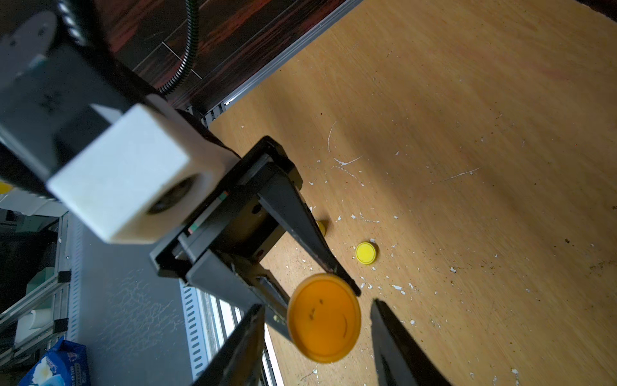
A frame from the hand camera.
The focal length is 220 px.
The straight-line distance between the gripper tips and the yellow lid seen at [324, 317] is 5 mm.
